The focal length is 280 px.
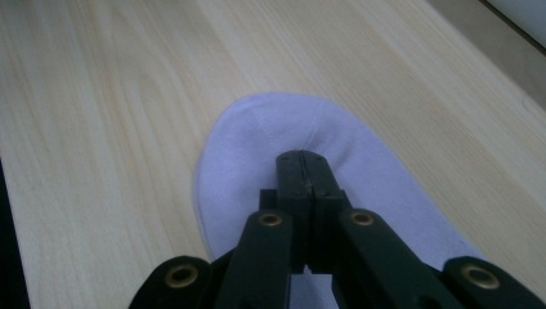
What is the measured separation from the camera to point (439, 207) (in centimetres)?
11.8

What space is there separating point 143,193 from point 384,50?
0.459ft

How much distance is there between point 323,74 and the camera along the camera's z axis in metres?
0.143

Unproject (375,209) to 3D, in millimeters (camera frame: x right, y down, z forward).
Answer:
(41, 22, 112)

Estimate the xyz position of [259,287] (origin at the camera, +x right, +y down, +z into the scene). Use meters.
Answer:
(-0.002, 0.022, 0.047)

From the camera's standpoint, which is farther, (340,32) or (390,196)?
(340,32)

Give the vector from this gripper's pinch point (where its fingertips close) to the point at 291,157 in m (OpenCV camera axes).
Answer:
(-0.003, -0.005, -0.021)

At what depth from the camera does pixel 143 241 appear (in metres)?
0.106

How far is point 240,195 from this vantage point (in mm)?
98

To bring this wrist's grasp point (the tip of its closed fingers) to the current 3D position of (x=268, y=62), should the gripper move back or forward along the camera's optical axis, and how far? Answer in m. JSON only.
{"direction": "forward", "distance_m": 0.032}

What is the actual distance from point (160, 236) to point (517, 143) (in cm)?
16.6

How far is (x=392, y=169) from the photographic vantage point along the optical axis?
0.406 ft

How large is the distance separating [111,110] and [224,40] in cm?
6.6

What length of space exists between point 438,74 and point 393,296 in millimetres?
140

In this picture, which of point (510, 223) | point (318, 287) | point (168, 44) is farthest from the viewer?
point (168, 44)

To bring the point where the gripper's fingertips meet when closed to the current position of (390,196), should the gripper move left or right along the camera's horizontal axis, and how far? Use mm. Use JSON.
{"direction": "right", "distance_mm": 41}

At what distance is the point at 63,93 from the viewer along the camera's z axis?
13.0 cm

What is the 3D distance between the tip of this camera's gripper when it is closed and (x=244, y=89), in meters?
0.051

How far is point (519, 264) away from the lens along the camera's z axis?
0.110m

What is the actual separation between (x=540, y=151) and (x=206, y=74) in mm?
164

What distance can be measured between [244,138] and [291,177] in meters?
0.034

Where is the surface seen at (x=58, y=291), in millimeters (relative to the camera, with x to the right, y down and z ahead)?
(-75, 48, 97)

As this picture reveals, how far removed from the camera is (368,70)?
0.146 metres

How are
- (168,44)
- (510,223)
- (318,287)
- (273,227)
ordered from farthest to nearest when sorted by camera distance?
(168,44)
(510,223)
(318,287)
(273,227)

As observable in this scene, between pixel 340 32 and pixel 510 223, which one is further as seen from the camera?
pixel 340 32

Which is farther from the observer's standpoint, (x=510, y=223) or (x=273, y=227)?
(x=510, y=223)

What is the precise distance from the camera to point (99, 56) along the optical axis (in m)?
0.140
